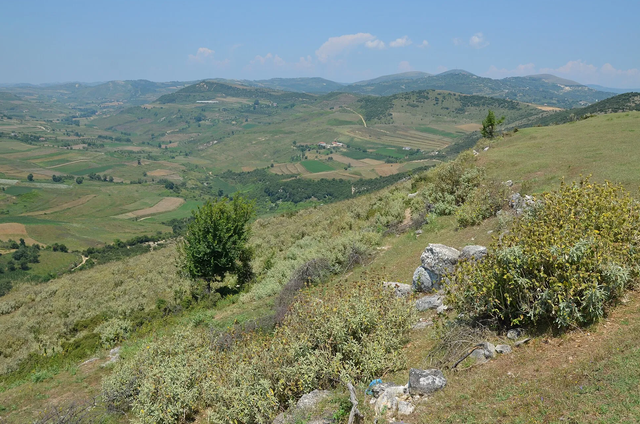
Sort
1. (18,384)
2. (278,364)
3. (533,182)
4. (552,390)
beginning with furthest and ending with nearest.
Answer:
(533,182) > (18,384) > (278,364) > (552,390)

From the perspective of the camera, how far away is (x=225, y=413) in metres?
7.08

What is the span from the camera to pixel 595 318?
608cm

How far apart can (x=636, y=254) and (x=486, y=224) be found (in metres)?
8.53

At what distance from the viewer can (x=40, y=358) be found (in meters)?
13.6

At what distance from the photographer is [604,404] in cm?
447

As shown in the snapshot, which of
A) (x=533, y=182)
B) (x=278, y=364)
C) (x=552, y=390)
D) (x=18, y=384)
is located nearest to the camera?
(x=552, y=390)

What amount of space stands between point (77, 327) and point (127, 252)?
42.2 metres

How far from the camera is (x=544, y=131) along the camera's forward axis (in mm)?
31116

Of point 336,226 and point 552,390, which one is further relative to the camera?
point 336,226

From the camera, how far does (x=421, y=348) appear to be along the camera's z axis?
7.64 metres

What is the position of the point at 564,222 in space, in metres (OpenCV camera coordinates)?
(4.66, 0.21, 6.69)

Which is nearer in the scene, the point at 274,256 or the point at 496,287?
the point at 496,287

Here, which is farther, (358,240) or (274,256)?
(274,256)

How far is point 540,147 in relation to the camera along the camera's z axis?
24.4 m

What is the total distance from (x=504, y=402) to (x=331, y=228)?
62.8 feet

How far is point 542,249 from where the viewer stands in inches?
234

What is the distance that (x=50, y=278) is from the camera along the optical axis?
133 feet

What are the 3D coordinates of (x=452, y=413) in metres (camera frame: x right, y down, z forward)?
(1.97, 2.99, 5.21)

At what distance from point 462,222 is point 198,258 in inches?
508

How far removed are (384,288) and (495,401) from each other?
3.97m

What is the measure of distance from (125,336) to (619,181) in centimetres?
2075

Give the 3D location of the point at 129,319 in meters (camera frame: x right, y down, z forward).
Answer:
(-8.60, 4.85, 16.08)
